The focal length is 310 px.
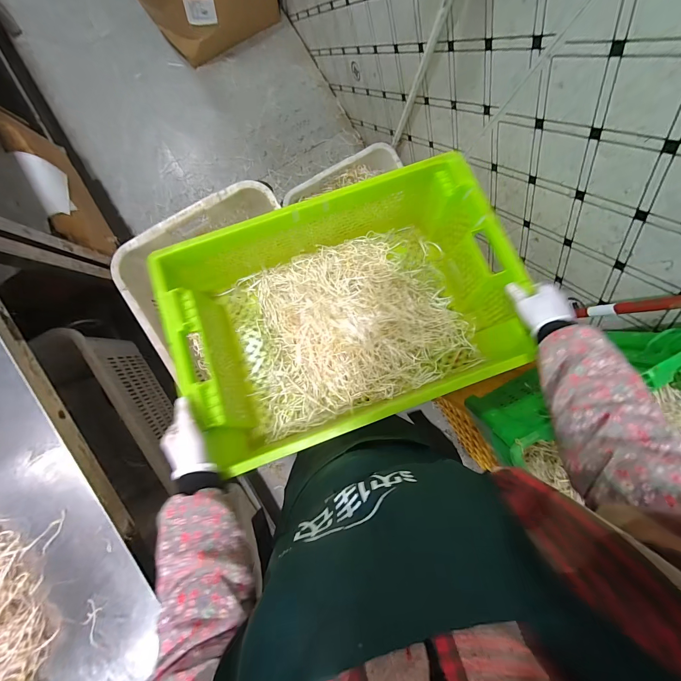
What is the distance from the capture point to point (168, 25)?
3.715 feet

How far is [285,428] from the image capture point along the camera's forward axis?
0.633 m

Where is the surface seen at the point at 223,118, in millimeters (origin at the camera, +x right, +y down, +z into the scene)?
(-486, -925, 1294)

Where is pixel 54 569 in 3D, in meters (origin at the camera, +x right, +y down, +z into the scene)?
(-0.479, 0.384, 0.521)

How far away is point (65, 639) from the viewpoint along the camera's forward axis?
52.2 centimetres

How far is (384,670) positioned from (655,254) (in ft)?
2.402

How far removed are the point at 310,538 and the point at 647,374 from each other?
55.4 centimetres

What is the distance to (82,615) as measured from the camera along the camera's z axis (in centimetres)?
51.7

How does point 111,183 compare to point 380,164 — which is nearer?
point 380,164

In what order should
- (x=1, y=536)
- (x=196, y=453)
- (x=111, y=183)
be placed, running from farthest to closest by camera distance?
(x=111, y=183) → (x=1, y=536) → (x=196, y=453)

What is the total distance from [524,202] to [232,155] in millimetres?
1149

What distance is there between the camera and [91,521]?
514 mm

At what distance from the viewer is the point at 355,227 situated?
1057mm

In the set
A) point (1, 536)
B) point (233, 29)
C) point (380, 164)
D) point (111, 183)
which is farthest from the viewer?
point (111, 183)

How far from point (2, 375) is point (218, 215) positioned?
1.757 ft

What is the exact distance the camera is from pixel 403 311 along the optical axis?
673 millimetres

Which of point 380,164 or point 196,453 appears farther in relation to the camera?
point 380,164

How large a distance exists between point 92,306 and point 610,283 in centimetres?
142.1

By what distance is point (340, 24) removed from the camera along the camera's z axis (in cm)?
100.1

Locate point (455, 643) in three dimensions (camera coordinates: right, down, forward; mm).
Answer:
(67, 175, 180)

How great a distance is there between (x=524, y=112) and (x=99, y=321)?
1.307 metres

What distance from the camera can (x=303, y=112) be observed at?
4.310ft
